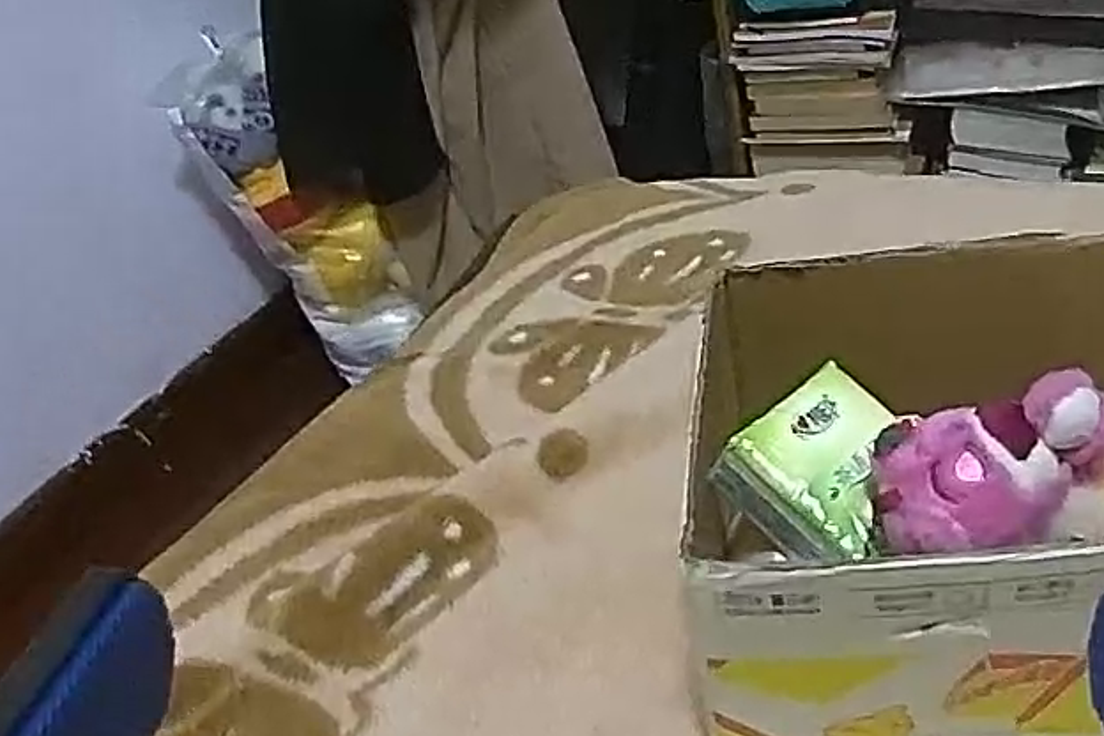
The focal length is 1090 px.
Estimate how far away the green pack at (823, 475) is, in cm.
34.5
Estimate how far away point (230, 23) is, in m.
1.33
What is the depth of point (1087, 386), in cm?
27.5
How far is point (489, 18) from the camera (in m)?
1.26
